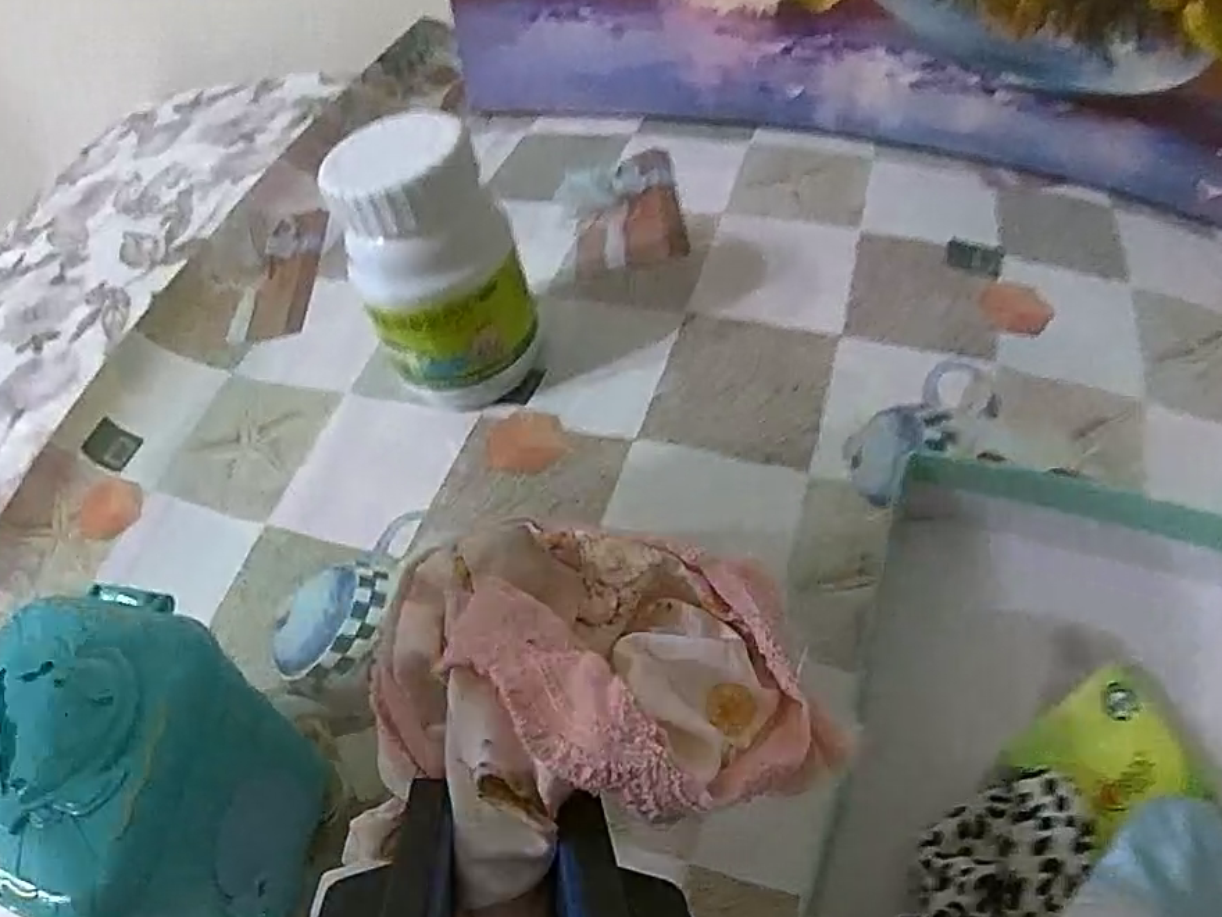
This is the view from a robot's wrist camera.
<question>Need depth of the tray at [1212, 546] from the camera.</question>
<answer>That's 19.1 centimeters.</answer>
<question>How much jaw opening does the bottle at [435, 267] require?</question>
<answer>About 5.6 centimeters across.</answer>
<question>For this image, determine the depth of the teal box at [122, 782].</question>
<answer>Maybe 16.9 centimeters.</answer>
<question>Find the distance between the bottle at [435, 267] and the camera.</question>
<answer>I'd estimate 25.9 centimeters.</answer>
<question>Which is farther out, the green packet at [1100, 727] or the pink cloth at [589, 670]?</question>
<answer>It's the green packet.</answer>
